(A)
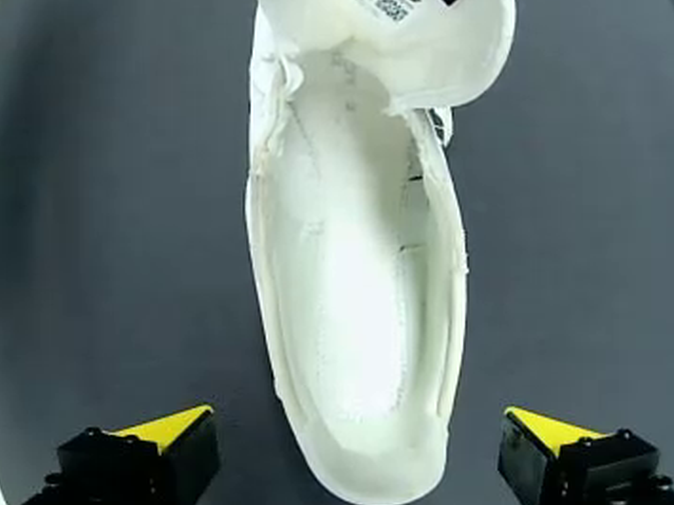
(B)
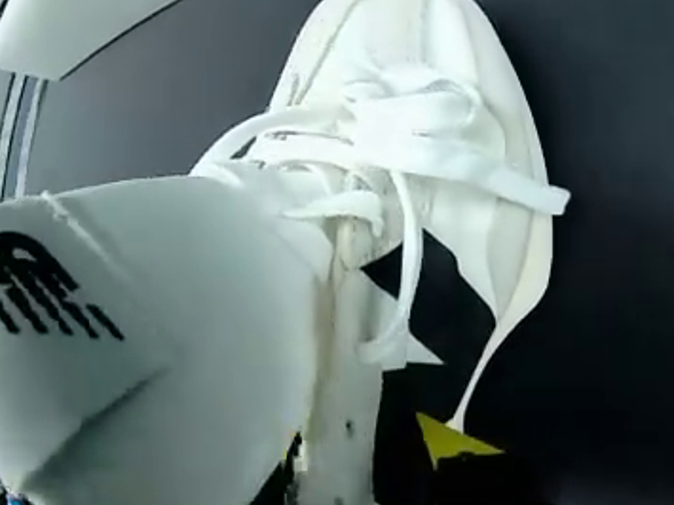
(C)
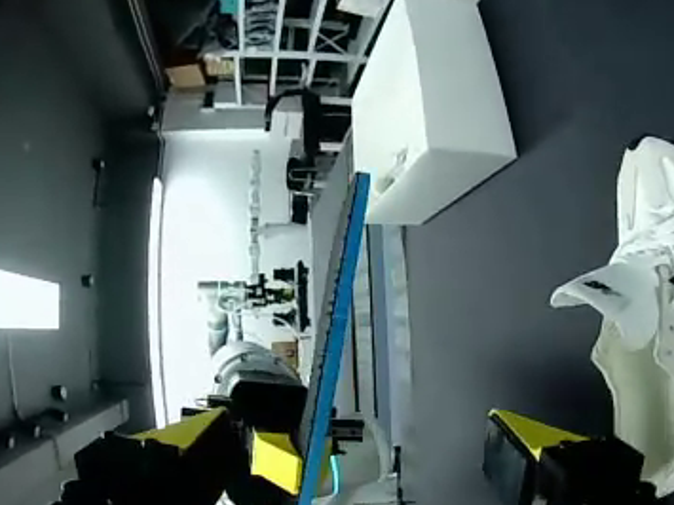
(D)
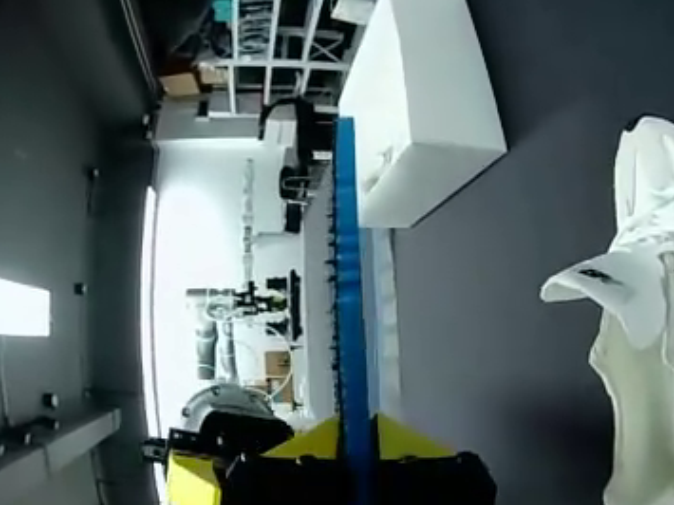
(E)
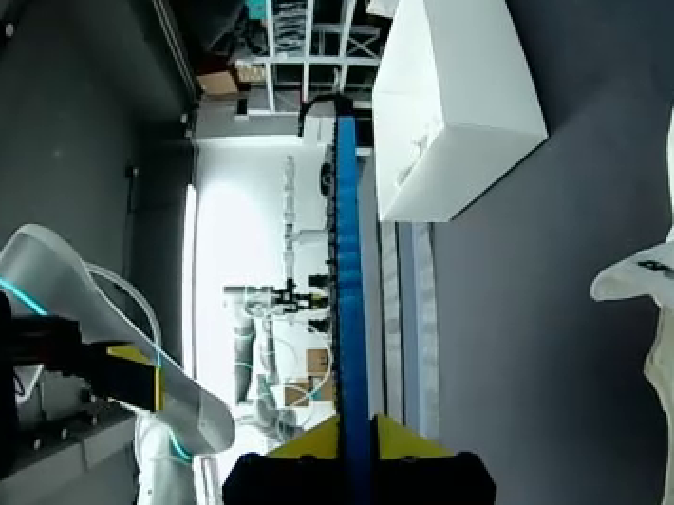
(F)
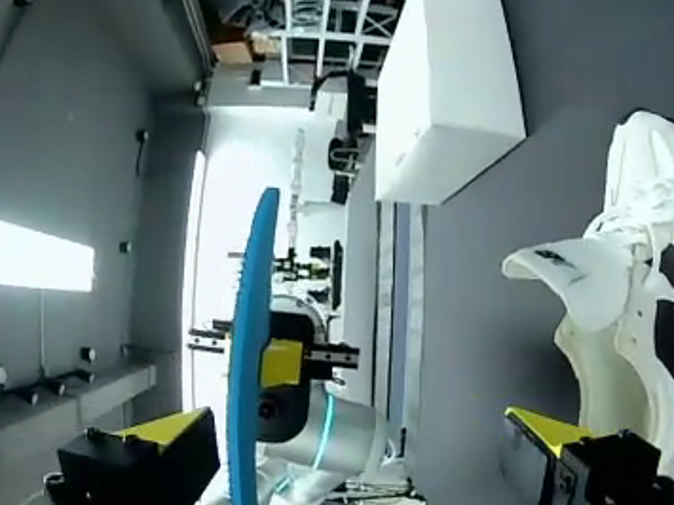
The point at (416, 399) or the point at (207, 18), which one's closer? The point at (416, 399) sits closer.
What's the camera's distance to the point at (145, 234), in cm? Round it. Close to 471 cm.
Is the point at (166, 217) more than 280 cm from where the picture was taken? yes
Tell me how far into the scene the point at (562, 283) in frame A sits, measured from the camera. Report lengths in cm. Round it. That's 22 cm.
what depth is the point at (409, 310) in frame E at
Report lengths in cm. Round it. I'd say 113 cm.
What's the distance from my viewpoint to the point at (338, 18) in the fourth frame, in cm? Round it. Maybe 318 cm.
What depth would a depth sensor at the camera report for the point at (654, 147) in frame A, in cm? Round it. Depth: 22 cm.
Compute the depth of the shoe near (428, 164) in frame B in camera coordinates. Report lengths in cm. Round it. Its depth is about 9 cm.
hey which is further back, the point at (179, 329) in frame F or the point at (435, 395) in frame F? My answer is the point at (179, 329) in frame F.
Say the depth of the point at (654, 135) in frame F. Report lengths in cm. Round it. 21 cm, roughly.
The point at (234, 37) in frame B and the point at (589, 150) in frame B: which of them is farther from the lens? The point at (234, 37) in frame B, it's more distant.
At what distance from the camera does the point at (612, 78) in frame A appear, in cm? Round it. The camera is 23 cm from the point at (612, 78) in frame A.
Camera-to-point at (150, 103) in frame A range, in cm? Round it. Estimated at 23 cm.
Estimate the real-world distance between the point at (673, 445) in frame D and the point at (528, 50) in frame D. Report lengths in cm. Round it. Roughly 46 cm.
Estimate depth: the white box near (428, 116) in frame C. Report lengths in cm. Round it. The white box near (428, 116) in frame C sits about 48 cm away.
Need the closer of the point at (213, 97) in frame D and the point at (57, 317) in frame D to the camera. Looks like the point at (57, 317) in frame D.
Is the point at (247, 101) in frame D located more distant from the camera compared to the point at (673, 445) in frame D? yes
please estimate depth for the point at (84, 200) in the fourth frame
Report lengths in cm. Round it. I'd say 417 cm.
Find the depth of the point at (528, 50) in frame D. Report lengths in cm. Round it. 41 cm from the camera.
